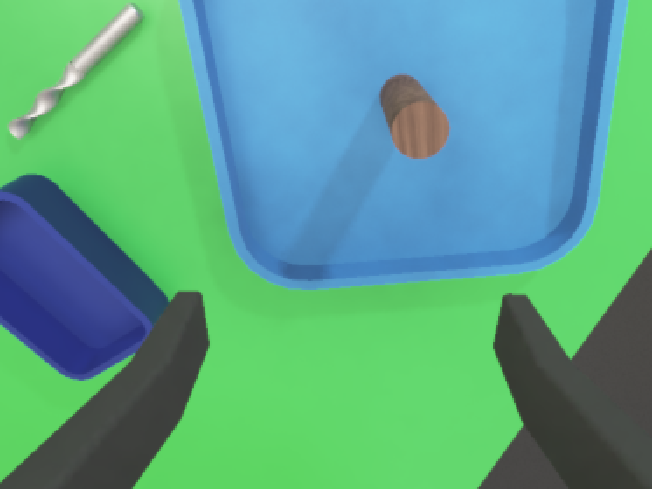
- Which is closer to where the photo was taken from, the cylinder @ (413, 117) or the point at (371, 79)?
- the cylinder @ (413, 117)
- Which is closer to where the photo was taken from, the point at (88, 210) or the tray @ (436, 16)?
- the tray @ (436, 16)
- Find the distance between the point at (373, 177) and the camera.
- 30.4 cm
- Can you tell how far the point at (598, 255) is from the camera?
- 32.7 cm
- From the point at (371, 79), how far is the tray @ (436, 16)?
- 4.9 cm
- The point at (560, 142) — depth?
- 28.8 cm
